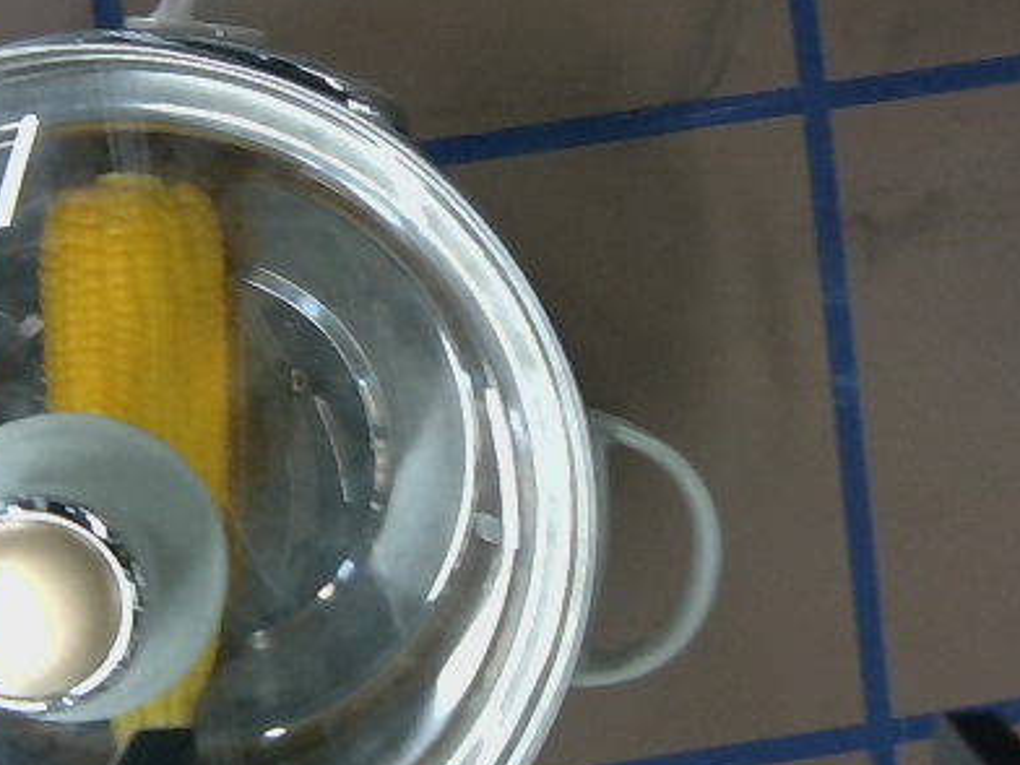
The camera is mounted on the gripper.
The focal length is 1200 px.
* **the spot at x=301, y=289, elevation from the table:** 0.065 m.
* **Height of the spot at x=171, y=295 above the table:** 0.095 m.
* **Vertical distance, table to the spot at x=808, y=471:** 0.000 m.
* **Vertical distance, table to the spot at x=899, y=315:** 0.000 m.
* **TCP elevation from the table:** 0.261 m.
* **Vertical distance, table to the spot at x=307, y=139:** 0.114 m.
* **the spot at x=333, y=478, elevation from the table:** 0.054 m.
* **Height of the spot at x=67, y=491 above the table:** 0.173 m.
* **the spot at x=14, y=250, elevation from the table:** 0.091 m.
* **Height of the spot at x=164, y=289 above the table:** 0.096 m.
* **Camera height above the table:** 0.416 m.
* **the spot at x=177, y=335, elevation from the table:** 0.094 m.
